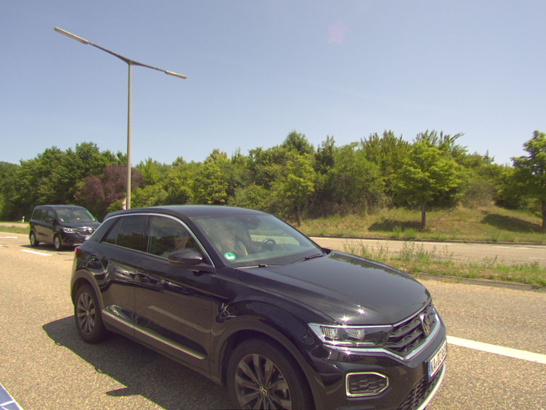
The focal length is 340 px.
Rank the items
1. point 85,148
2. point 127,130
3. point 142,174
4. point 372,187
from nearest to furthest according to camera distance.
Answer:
point 127,130 → point 372,187 → point 142,174 → point 85,148

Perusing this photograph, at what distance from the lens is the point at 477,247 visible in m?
14.5

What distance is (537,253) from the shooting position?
12.1 meters

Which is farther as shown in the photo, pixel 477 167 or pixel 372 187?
pixel 477 167

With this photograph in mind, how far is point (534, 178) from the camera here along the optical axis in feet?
85.8

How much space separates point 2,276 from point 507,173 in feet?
108

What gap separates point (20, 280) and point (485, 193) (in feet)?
108

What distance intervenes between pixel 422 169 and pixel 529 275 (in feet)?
64.7

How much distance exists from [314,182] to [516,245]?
58.5 feet

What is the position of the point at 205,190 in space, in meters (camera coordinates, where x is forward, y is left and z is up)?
(33.76, 6.78, 1.45)

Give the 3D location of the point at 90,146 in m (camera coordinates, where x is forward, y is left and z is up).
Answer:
(56.08, 31.06, 9.69)

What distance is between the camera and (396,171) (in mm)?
31350

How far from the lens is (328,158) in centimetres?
3185

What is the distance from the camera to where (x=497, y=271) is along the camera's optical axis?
729cm

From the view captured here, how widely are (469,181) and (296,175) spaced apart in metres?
14.2

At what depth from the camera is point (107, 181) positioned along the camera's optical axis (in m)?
45.5

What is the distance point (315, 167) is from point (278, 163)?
5.02 m

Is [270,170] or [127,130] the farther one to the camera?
[270,170]

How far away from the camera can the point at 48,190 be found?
56077mm

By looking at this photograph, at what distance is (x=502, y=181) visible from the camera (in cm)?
3329

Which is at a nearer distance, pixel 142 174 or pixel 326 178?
pixel 326 178

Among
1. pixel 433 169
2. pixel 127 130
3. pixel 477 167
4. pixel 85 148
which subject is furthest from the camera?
pixel 85 148

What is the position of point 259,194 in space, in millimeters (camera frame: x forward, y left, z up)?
(32370, 1336, 1011)
